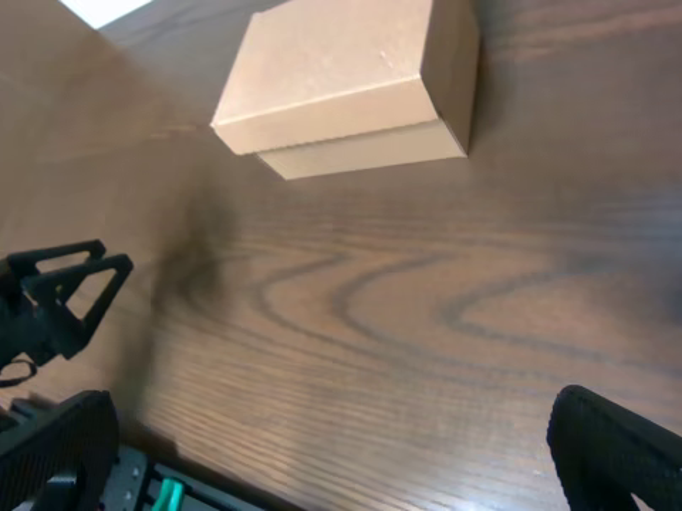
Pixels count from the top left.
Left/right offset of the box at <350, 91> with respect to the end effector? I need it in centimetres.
Should be 1.4 centimetres right.
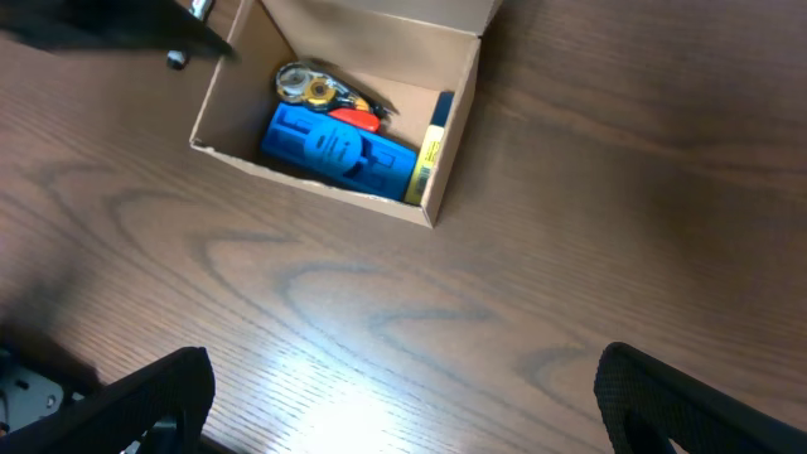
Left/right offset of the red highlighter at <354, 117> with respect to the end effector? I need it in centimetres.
Should be 4.4 centimetres left.
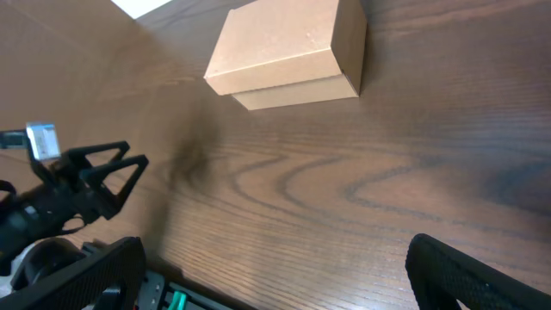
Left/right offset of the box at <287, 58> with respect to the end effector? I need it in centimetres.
Should be 1.6 centimetres right.
